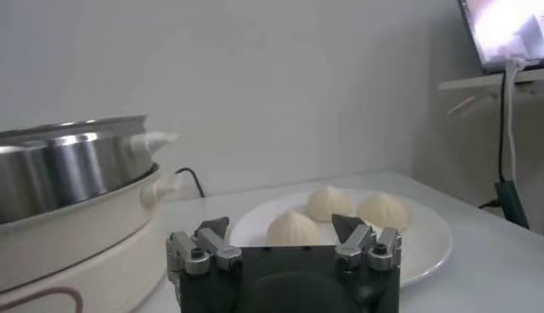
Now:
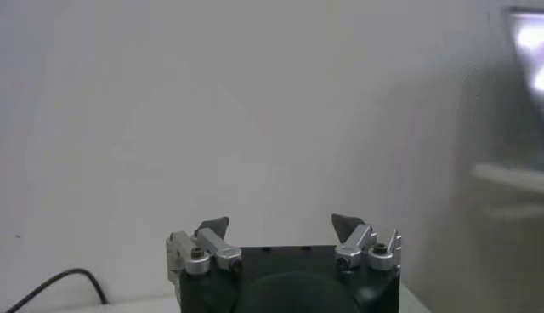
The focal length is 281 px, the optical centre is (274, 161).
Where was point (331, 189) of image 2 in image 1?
[345, 111]
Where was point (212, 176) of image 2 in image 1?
[266, 106]
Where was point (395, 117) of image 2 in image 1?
[385, 59]
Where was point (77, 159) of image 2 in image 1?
[183, 100]
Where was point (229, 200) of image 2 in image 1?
[277, 122]
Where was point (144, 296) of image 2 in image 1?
[227, 190]
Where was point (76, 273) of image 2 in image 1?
[185, 173]
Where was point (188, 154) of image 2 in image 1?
[250, 92]
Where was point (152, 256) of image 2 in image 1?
[231, 162]
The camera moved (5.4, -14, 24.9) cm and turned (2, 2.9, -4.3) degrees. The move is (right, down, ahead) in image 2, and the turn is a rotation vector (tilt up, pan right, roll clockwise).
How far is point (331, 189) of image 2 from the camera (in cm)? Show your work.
In image 1: (345, 111)
Lens distortion: small
Corrected for the turn = (345, 111) rotated by (-2, -2.9, 4.3) degrees = (333, 126)
Disparity in y = 126 - 189 = -63 px
Pixels from centre = 126 - 161 = -35 px
Depth = (focal length × move down - pixels from centre × move ahead) / disparity = (281 × (-14) - (-35) × 24.9) / (-63) = (-3934 - (-871.5)) / (-63) = -3062.5 / (-63) = 48.6 cm
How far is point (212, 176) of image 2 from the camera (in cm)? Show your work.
In image 1: (266, 106)
Lens distortion: small
Corrected for the turn = (266, 106) rotated by (-2, -2.9, 4.3) degrees = (256, 115)
Disparity in y = 115 - 176 = -61 px
Pixels from centre = 115 - 161 = -46 px
Depth = (focal length × move down - pixels from centre × move ahead) / disparity = (281 × (-14) - (-46) × 24.9) / (-61) = (-3934 - (-1145.4)) / (-61) = -2788.6 / (-61) = 45.7 cm
